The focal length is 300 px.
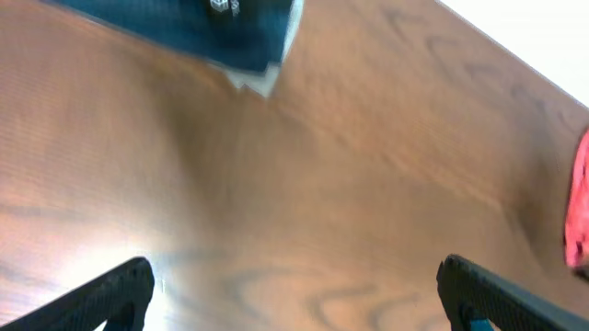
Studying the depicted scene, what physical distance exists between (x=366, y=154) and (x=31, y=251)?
406 mm

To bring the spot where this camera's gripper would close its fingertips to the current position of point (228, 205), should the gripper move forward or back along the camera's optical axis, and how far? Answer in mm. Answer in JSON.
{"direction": "forward", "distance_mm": 263}

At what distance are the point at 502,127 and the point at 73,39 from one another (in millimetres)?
706

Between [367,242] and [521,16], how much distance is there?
502mm

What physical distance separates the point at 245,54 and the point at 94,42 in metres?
0.16

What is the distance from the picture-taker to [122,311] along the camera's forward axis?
0.08m

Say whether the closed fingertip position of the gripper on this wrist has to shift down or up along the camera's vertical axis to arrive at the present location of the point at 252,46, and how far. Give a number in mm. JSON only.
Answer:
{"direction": "up", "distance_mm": 171}

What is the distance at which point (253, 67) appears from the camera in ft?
1.17

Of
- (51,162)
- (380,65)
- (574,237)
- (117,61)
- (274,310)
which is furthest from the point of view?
(574,237)

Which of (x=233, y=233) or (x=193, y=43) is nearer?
(x=193, y=43)

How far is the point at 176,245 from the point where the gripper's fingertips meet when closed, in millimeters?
274

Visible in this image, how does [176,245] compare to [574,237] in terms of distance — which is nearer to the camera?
[176,245]

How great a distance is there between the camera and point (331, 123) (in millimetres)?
430

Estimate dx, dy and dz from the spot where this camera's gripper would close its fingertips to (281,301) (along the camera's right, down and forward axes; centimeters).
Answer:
(-1.8, 13.3, 27.3)

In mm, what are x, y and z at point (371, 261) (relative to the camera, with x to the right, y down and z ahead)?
(107, 137, 427)

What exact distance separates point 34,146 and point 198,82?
0.579ft

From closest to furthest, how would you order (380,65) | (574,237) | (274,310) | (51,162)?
(51,162) → (274,310) → (380,65) → (574,237)

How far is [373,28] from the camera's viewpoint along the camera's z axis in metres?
0.48

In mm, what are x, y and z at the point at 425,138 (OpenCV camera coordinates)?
(216, -47, 501)

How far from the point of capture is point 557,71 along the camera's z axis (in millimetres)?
633

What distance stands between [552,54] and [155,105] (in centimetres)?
74.2

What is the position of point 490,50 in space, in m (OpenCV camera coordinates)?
(0.394, -0.237, 0.604)

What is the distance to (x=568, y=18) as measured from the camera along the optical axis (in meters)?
0.52

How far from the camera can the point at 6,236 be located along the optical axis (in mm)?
274

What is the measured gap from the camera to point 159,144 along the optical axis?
33.7cm

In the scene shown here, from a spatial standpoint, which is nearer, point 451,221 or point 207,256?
point 207,256

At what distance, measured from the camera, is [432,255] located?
47.3 cm
